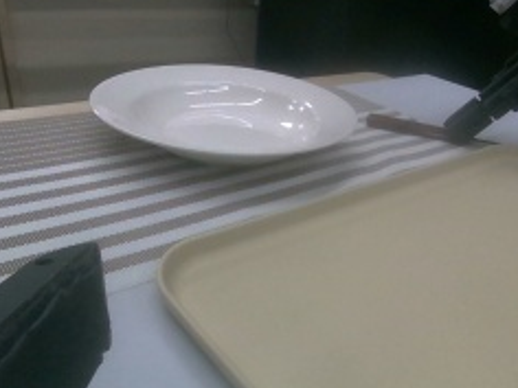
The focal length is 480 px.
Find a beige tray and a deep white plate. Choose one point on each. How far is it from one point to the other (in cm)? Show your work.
Beige tray: at (363, 303), depth ≈ 24.3 cm
Deep white plate: at (224, 115), depth ≈ 44.4 cm
Offset in the image plane ≈ 17.3 cm
Depth offset = 44.4 − 24.3 = 20.1 cm
Total distance = √(offset in the image plane² + depth offset²) = √(17.3² + 20.1²) = 26.5 cm
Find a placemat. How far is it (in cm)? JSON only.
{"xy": [23, 187], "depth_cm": 30.5}
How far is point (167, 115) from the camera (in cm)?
41.5
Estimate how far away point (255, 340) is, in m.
0.21
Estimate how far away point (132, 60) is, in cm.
157.5
